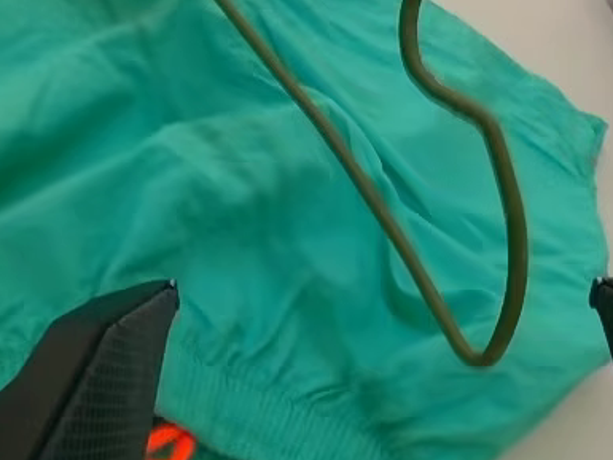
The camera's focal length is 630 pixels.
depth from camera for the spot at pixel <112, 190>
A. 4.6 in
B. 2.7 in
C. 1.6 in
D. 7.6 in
D
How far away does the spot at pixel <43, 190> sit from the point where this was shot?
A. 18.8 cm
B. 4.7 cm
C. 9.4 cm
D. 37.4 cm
A
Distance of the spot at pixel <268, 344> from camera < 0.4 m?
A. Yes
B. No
A
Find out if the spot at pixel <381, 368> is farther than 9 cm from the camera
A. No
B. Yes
B
